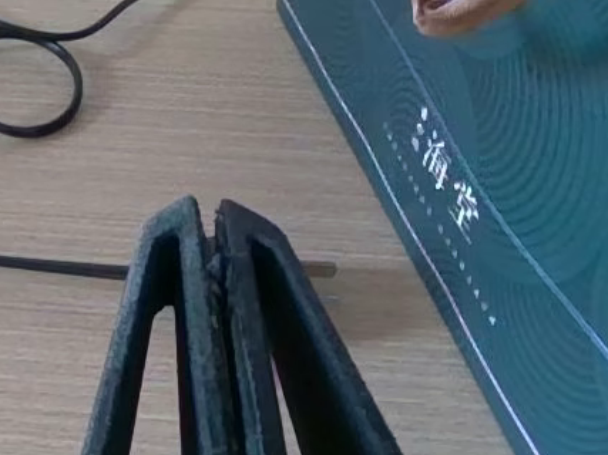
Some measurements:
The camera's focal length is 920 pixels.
1. From this vantage point, how far off is pixel x=141, y=115?
359 mm
2. From this vantage point, how far off is pixel x=366, y=50?
332 mm
3. From this vantage point, how far off is pixel x=24, y=236?
306 mm
4. From this vantage point, how far off is pixel x=558, y=370?
252 mm
5. From this vantage point, how far off is pixel x=333, y=174?
351 mm
